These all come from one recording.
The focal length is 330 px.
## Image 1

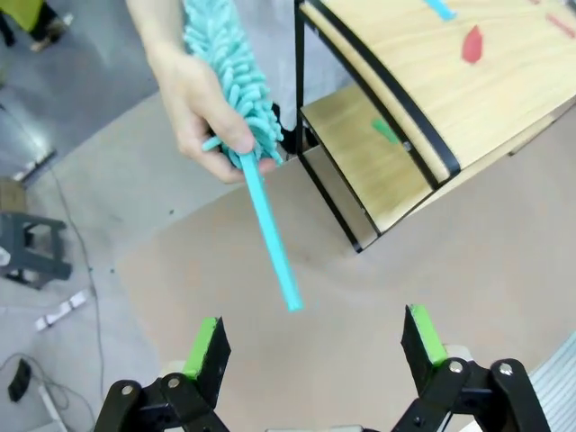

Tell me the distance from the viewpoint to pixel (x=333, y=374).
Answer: 494 mm
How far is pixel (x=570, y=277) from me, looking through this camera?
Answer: 508 mm
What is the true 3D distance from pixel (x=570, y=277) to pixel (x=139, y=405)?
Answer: 774 mm
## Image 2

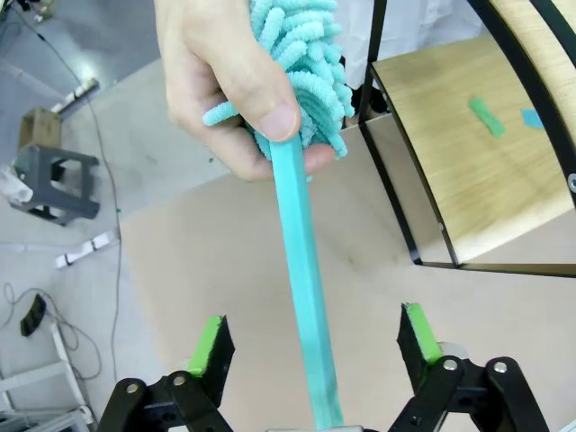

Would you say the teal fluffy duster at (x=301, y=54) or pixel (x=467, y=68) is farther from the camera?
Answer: pixel (x=467, y=68)
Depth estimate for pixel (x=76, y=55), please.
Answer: 1722 mm
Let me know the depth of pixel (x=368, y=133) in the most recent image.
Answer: 434 mm
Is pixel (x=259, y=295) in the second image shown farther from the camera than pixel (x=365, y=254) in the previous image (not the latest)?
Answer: no
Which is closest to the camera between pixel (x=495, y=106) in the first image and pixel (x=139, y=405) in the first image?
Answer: pixel (x=139, y=405) in the first image
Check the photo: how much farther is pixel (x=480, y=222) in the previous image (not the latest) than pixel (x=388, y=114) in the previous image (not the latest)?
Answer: 317 mm
